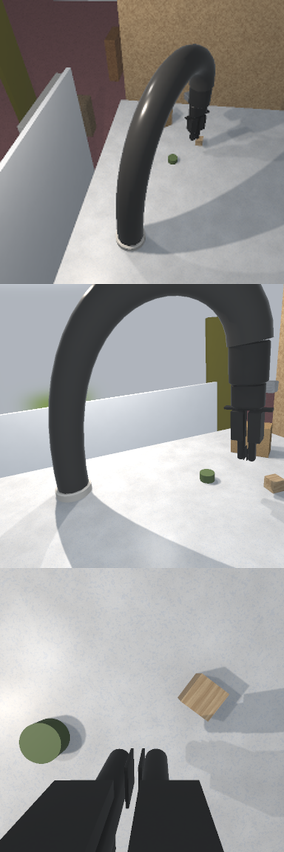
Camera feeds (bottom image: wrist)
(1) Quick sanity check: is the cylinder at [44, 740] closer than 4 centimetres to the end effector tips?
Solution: no
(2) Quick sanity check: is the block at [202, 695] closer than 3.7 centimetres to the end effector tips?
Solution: no
